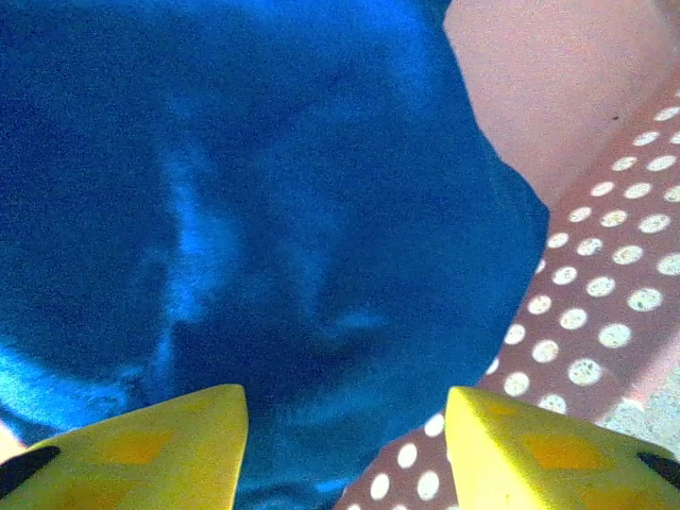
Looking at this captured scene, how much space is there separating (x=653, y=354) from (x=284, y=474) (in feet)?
0.347

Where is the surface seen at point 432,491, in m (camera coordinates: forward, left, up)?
(0.131, -0.030, -0.076)

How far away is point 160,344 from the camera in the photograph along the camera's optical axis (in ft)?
0.343

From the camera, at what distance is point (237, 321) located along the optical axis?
105 millimetres

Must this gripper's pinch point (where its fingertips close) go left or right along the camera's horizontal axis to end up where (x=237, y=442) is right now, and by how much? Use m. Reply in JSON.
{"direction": "left", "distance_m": 0.023}

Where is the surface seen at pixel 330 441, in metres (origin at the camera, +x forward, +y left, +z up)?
(0.108, 0.002, -0.049)

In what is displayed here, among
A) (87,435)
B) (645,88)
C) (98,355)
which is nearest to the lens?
(87,435)

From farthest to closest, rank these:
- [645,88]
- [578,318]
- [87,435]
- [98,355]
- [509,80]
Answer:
[645,88] > [509,80] > [578,318] > [98,355] > [87,435]

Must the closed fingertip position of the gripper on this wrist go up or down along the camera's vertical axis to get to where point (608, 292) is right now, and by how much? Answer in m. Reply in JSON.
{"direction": "up", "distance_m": 0.022}

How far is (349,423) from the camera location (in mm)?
109

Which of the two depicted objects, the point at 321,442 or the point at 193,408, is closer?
the point at 193,408

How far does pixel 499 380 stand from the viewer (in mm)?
137

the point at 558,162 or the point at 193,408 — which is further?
the point at 558,162

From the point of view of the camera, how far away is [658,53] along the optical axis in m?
0.186

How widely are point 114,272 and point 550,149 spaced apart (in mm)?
173

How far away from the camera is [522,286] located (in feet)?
0.451

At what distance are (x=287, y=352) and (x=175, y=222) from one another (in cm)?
4.2

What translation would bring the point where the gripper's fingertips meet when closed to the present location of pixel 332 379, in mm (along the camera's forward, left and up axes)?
(12, 3, 2)

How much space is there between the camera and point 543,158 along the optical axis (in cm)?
17.8

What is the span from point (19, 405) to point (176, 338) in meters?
0.039

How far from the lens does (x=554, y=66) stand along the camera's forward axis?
17.1 cm

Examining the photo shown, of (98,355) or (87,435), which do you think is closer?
(87,435)

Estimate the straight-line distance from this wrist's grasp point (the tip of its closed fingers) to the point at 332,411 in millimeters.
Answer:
14

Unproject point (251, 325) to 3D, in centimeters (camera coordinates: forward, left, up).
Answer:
(10.5, 2.3, -1.8)

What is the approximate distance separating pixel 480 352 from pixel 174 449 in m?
0.096

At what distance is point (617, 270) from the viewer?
5.40 inches

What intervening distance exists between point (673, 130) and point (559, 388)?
119 mm
